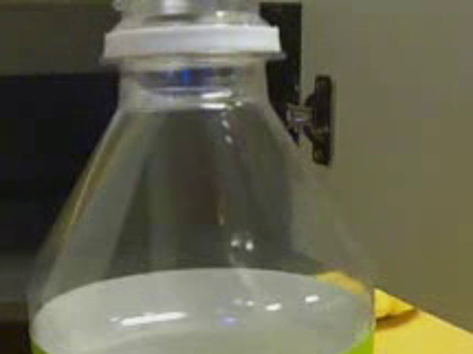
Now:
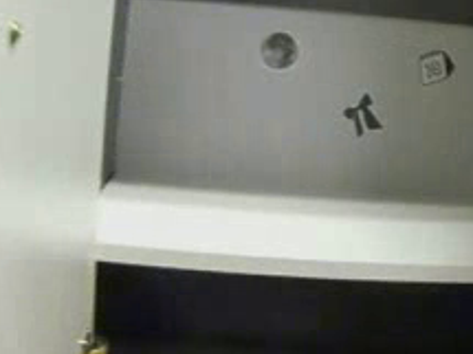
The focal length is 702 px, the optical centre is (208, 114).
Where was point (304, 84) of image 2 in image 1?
out of view
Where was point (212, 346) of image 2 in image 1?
out of view
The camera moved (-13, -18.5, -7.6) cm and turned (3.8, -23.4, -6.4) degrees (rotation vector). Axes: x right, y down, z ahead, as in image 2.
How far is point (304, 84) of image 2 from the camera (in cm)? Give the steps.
In image 1: out of view, so can't triangulate
Depth by eye ≈ 74.0 cm
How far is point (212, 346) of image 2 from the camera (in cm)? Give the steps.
In image 1: out of view, so can't triangulate
Depth by eye ≈ 72.2 cm
